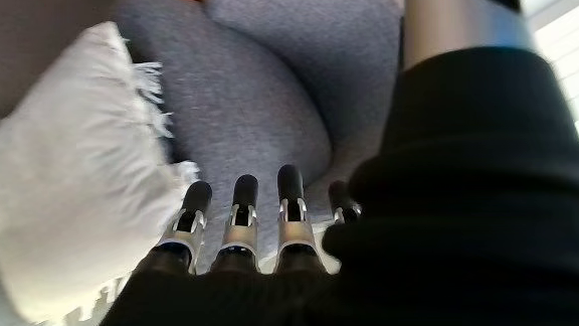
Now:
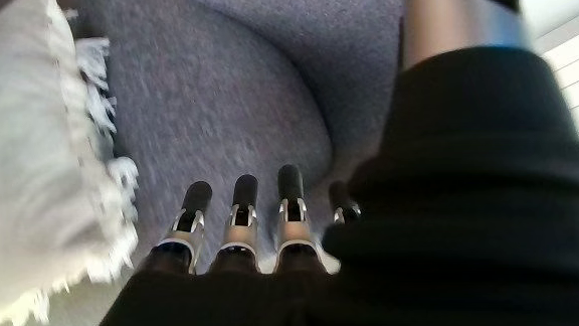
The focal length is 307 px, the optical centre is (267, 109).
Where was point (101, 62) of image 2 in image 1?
[156, 82]
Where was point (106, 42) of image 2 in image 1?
[158, 65]
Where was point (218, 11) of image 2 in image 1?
[231, 28]
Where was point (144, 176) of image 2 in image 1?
[204, 176]
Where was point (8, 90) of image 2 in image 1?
[95, 110]
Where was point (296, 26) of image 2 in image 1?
[295, 38]
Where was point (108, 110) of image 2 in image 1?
[165, 121]
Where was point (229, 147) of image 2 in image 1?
[259, 146]
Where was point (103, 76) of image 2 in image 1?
[159, 94]
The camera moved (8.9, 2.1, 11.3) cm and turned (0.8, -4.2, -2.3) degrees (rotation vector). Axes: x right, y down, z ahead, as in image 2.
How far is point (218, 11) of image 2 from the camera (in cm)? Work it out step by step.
Same point in image 1: (231, 28)
Lens distortion: small
Without the rotation = (231, 28) rotated by (-0.8, 4.2, 2.3) degrees = (257, 32)
Parallax in x = 257 - 218 = 39 px
Pixels from centre = 257 - 267 = -10 px
Depth = (focal length * move right - pixels from centre * move ahead) / parallax = (307 * 8.9 - (-10) * 11.3) / 39 = (2732.3 - (-113)) / 39 = 2845.3 / 39 = 73.0 cm
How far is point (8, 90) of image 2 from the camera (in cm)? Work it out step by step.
Same point in image 1: (95, 110)
Lens distortion: small
Without the rotation = (95, 110) rotated by (-0.8, 4.2, 2.3) degrees = (123, 108)
Parallax in x = 123 - 8 = 115 px
Pixels from centre = 123 - 267 = -144 px
Depth = (focal length * move right - pixels from centre * move ahead) / parallax = (307 * 8.9 - (-144) * 11.3) / 115 = (2732.3 - (-1627.2)) / 115 = 4359.5 / 115 = 37.9 cm
